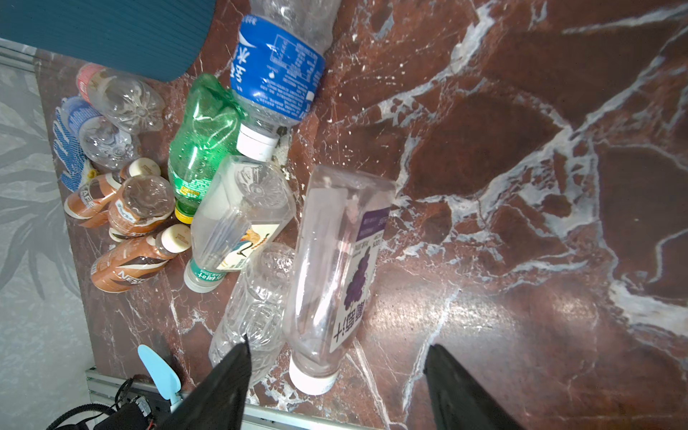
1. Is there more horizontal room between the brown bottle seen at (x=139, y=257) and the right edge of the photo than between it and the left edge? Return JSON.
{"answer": "yes"}
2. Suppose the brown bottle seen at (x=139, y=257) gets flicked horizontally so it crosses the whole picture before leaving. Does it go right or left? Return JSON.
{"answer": "right"}
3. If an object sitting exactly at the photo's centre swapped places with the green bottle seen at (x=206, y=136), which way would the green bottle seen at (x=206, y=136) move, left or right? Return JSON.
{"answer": "right"}
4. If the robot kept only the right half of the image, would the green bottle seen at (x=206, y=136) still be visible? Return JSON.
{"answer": "no"}
